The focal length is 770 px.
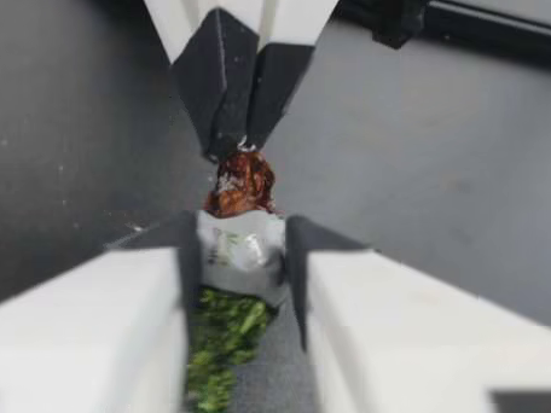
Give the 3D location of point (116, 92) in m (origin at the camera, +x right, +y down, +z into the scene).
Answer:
(-0.094, -0.067, 0.454)

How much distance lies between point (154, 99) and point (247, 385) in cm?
19.1

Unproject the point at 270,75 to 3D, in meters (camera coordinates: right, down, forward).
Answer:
(-0.001, -0.029, 0.173)

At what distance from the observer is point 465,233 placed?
464mm

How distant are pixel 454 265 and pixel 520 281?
0.04 metres

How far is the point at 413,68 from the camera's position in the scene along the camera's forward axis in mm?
554

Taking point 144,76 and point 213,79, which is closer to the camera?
point 213,79

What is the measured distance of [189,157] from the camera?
437mm

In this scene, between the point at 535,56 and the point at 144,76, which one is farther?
the point at 535,56

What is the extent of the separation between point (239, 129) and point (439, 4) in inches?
17.57

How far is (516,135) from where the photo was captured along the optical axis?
53.9cm

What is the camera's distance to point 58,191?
1.300 ft

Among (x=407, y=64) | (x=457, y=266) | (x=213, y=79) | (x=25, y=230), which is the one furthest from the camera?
(x=407, y=64)

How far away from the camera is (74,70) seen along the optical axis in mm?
455

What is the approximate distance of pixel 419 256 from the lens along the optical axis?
440 millimetres

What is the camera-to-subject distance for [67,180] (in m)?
0.40

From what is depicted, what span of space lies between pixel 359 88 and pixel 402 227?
0.382 feet

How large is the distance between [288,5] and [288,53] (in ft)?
0.03

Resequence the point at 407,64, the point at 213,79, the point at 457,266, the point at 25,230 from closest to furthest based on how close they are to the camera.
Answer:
the point at 213,79, the point at 25,230, the point at 457,266, the point at 407,64

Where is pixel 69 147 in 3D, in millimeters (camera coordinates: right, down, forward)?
(-112, -32, 417)

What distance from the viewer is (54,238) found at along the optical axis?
377 mm

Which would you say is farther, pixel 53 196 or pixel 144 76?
pixel 144 76

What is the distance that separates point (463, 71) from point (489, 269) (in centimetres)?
18.0
